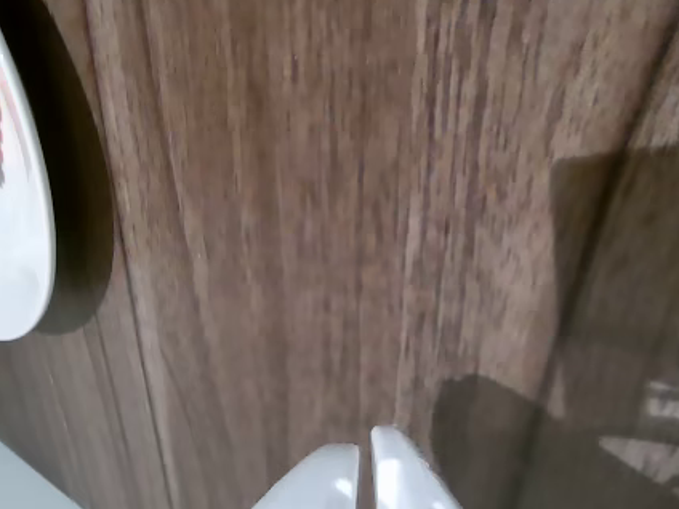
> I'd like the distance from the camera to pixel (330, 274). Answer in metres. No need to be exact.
Roughly 0.15 metres.
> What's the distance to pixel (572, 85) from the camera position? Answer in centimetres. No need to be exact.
The depth is 10 centimetres.
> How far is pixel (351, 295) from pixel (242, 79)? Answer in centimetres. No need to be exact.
Somewhere around 6 centimetres.
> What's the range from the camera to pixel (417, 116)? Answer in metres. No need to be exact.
Depth: 0.12 metres.
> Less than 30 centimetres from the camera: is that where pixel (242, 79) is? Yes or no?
yes
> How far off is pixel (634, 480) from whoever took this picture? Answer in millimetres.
I'd estimate 128 millimetres.
